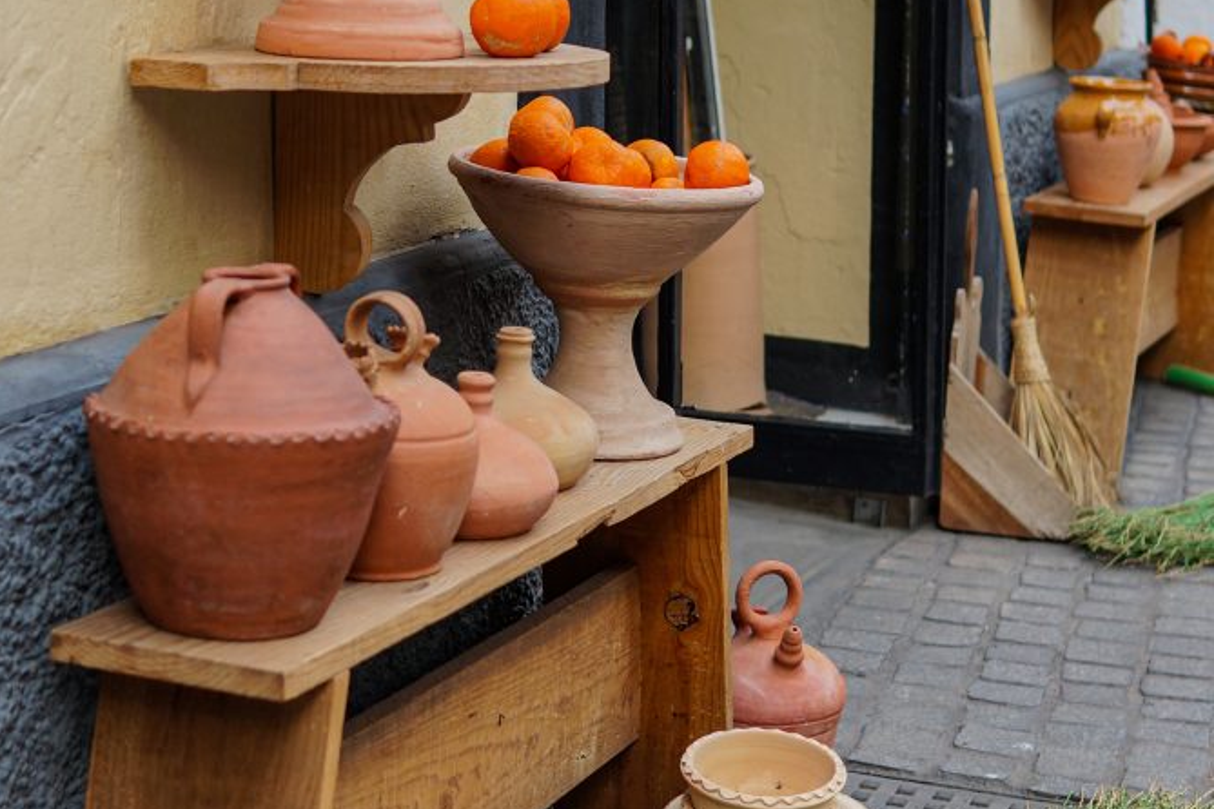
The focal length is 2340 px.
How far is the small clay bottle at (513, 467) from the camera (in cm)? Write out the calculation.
Opposite edges: (490, 373), (491, 541)
True span ~ 20.0 cm
Apparent span = sqrt((491 - 490)**2 + (541 - 373)**2) = 168 px
Distance = focal length * true span / apparent span = 2340 * 20.0 / 168 = 278.6 cm
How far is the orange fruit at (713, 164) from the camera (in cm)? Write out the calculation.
Opposite edges: (684, 164), (750, 165)
True span ~ 8.9 cm
Apparent span = sqrt((750 - 684)**2 + (165 - 164)**2) = 66 px
Distance = focal length * true span / apparent span = 2340 * 8.9 / 66 = 315.5 cm
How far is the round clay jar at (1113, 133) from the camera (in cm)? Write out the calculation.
Opposite edges: (1113, 77), (1113, 208)
True span ~ 31.9 cm
Apparent span = 208 - 77 = 131 px
Distance = focal length * true span / apparent span = 2340 * 31.9 / 131 = 569.8 cm
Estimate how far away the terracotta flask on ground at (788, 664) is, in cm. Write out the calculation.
Opposite edges: (789, 565), (788, 732)
True span ~ 25.3 cm
Apparent span = sqrt((789 - 788)**2 + (732 - 565)**2) = 167 px
Distance = focal length * true span / apparent span = 2340 * 25.3 / 167 = 354.5 cm
